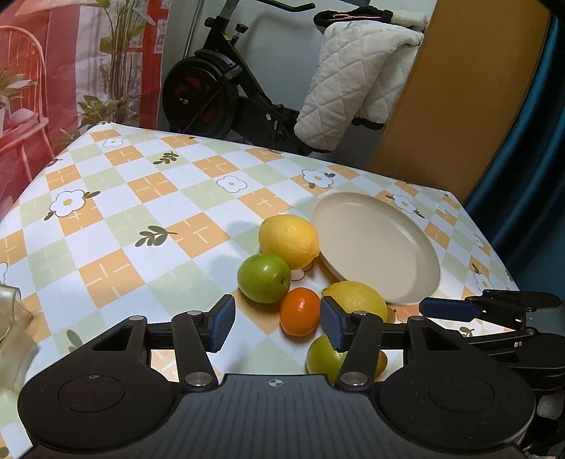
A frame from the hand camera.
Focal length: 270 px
### Does a 0.02 meters opening suffice to grasp the round green apple at (263, 276) across its width?
No.

### Which is at a greater distance from the camera, the round green apple at (263, 276) or the exercise bike?
The exercise bike.

